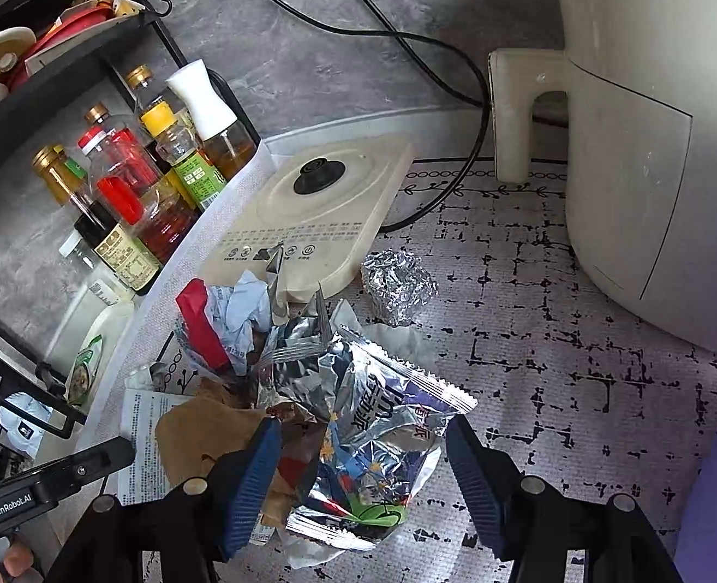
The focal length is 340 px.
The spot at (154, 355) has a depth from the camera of 0.294 m.
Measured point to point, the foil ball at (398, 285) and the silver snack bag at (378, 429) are 0.091 m apart.
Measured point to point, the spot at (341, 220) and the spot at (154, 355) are 0.229 m apart.
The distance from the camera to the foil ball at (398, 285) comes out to 0.198 m.
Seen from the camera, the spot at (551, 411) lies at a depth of 0.147 m.
